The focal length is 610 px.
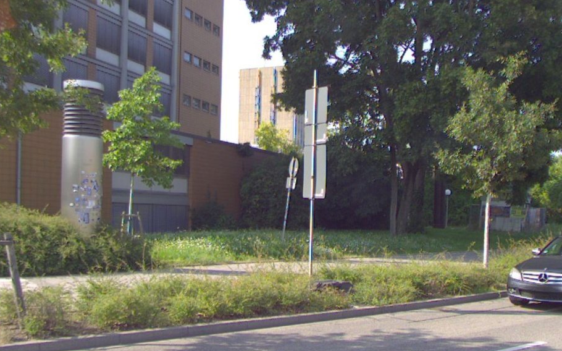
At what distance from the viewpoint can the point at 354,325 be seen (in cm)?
899

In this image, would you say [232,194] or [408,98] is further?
[232,194]

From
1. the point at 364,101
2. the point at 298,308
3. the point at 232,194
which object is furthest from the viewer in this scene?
the point at 232,194

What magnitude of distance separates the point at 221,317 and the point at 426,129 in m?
17.7

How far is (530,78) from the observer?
2759cm

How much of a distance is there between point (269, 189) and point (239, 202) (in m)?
1.95

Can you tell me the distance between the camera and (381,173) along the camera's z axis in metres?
38.4

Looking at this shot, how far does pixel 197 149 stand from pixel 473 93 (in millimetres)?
17685

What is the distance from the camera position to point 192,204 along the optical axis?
3023 cm

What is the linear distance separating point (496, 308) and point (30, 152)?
16.5m

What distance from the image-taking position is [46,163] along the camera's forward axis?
2189cm

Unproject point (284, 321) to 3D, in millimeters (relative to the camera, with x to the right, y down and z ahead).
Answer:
(48, 2123, 9163)

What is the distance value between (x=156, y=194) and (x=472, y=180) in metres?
16.5

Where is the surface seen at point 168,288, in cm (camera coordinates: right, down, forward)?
(-172, 166, 917)

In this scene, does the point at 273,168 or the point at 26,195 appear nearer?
the point at 26,195

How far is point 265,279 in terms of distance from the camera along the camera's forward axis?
10.2 m

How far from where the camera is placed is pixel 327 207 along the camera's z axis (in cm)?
3841

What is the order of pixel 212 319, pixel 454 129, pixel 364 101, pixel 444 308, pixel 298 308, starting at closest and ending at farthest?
pixel 212 319 < pixel 298 308 < pixel 444 308 < pixel 454 129 < pixel 364 101

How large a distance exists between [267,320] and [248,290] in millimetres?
614

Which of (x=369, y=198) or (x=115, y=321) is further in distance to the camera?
(x=369, y=198)

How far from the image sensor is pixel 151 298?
831 centimetres

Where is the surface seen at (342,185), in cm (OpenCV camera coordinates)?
(387, 62, 3921)

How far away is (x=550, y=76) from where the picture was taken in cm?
2610
